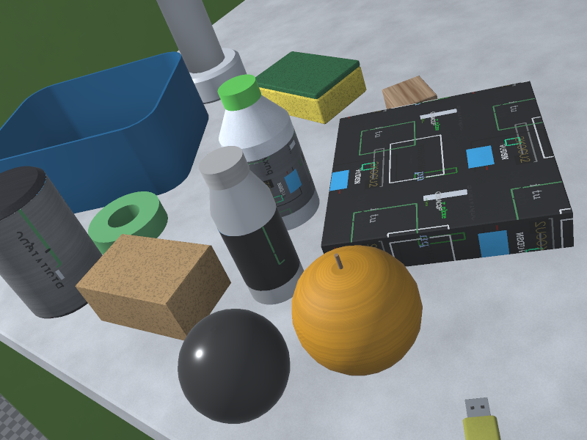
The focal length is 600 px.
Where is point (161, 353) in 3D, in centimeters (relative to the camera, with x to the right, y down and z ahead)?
(-9.5, 9.6, 43.2)

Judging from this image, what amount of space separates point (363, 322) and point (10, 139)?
0.52m

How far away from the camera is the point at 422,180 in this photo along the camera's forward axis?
44.0 centimetres

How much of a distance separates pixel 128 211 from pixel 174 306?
189 mm

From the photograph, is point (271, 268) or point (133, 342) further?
point (133, 342)

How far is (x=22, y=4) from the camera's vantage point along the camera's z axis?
2.725ft

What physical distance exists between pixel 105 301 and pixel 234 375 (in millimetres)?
167

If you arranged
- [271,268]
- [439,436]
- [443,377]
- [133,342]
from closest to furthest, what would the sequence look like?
[439,436]
[443,377]
[271,268]
[133,342]

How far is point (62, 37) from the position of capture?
0.88 m

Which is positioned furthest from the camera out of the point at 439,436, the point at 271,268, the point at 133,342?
the point at 133,342

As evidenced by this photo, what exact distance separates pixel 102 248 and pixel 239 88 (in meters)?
0.21

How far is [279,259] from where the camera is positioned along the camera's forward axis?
41.3cm

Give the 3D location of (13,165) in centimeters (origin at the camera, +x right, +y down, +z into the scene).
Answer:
(-27.6, -5.4, 59.2)

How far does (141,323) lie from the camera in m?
0.45

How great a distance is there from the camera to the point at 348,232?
0.42 meters

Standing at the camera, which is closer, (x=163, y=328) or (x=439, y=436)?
(x=439, y=436)

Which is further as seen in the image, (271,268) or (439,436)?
(271,268)

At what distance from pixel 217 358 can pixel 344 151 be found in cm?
23.5

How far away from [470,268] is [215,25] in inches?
27.03

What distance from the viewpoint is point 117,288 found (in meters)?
0.44

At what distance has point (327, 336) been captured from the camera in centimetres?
32.7

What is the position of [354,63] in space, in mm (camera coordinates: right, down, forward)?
(62, -159, 610)

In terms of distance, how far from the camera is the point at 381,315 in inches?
12.66
